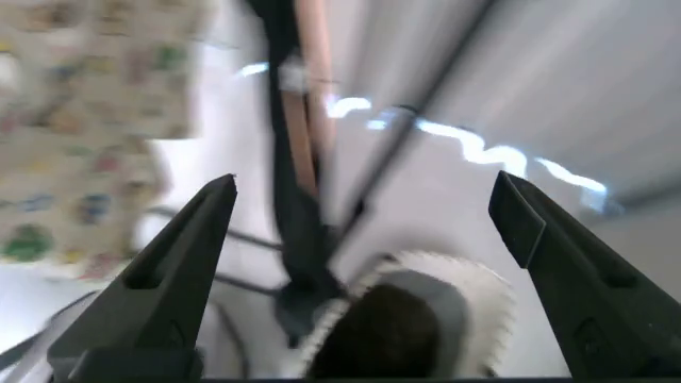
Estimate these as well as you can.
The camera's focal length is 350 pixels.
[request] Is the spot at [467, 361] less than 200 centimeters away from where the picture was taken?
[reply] Yes
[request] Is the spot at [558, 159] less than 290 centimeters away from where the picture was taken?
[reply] Yes
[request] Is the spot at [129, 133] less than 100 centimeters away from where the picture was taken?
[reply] Yes
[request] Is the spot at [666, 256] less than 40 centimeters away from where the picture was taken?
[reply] No
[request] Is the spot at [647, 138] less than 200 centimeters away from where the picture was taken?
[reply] Yes
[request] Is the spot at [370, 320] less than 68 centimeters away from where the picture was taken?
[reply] No
